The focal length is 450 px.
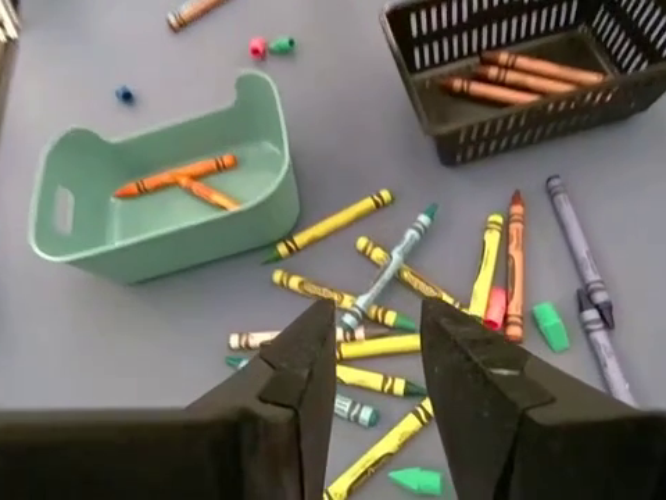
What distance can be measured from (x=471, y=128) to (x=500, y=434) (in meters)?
0.205

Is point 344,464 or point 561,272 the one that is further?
point 561,272

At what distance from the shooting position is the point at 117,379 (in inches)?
10.58

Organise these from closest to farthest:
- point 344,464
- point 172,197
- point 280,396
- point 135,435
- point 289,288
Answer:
point 135,435, point 280,396, point 344,464, point 289,288, point 172,197

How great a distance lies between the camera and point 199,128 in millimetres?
308

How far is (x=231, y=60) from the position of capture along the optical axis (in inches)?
14.97

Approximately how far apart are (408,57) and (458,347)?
280 millimetres

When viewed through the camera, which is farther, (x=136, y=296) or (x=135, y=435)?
(x=136, y=296)

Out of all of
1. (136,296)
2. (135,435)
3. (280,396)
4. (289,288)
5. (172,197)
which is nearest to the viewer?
(135,435)

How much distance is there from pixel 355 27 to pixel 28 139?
0.295 m

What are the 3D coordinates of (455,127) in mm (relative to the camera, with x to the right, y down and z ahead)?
(64, -64, 237)

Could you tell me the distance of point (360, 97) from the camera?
331mm

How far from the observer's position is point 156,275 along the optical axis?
284 mm

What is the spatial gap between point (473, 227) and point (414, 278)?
0.164 feet

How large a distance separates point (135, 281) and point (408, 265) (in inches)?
6.71

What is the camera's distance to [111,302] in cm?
29.4

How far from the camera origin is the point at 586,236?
250 millimetres

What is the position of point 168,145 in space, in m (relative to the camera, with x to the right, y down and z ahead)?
(-0.114, -0.073, 0.314)

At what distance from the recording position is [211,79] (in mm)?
374

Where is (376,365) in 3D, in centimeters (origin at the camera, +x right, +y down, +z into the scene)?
(2.3, 6.1, 24.0)

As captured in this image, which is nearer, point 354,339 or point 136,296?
point 354,339

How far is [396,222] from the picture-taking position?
0.278 metres

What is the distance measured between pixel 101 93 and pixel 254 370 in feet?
1.339
